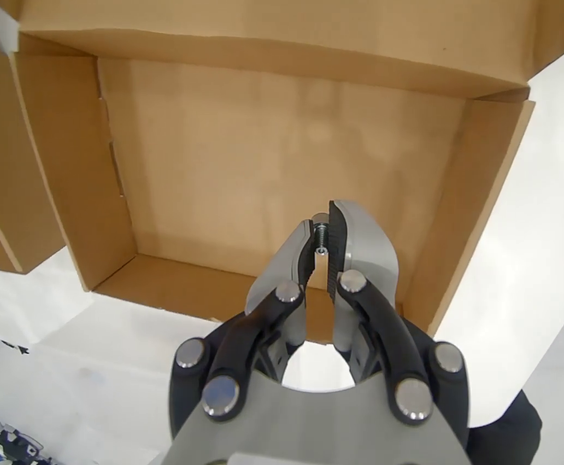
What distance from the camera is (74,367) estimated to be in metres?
0.35

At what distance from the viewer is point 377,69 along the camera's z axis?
14.2cm

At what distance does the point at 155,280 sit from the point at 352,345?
0.25m

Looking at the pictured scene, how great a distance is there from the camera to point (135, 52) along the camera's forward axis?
190 millimetres

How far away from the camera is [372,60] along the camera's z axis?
0.13 metres

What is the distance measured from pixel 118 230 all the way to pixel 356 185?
0.24 meters

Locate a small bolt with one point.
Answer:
[321, 235]

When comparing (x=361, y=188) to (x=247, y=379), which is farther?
(x=361, y=188)

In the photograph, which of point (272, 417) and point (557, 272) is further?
point (557, 272)

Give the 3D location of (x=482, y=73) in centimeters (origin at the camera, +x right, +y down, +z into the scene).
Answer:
(10.1, -8.0, 11.3)

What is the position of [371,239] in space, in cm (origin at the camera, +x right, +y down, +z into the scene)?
(3.7, 0.3, 10.1)

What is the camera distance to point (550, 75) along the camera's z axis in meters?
0.15

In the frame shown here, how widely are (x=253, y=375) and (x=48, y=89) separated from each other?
24.6 cm

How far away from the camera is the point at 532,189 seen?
189 mm

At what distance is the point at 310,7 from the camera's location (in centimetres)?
12.1

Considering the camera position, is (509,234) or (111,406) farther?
(111,406)

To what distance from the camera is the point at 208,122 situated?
22.3cm

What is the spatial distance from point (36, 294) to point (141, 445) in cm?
27.8
